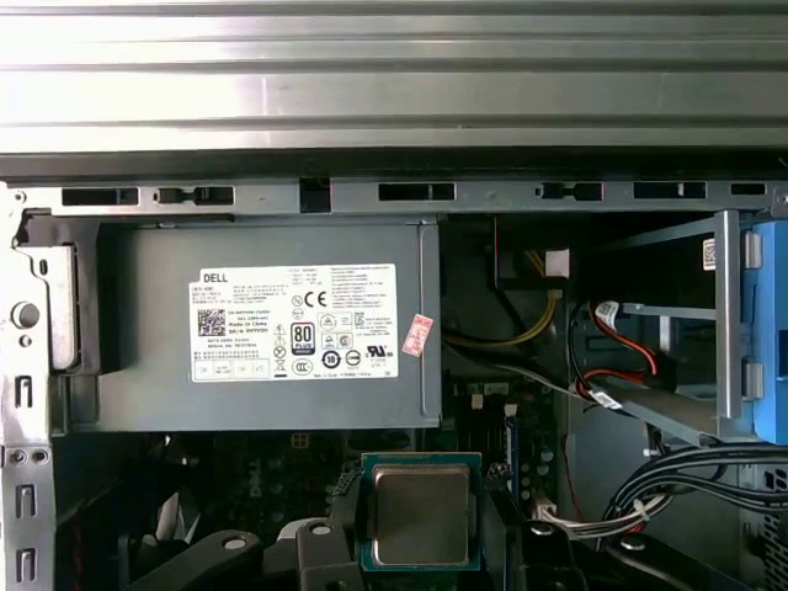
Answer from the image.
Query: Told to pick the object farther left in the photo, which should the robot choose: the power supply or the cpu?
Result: The power supply.
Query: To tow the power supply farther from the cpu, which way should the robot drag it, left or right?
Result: Left.
